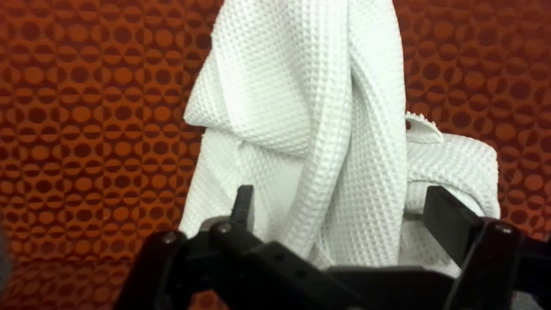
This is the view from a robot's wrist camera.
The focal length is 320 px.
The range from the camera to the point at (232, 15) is 211 millimetres.
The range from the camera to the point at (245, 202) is 135 millimetres.
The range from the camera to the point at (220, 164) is 240 millimetres.
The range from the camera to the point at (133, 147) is 264 millimetres.
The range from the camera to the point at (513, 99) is 219 millimetres.
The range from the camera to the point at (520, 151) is 224 millimetres.
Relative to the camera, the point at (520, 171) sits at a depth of 227 millimetres.
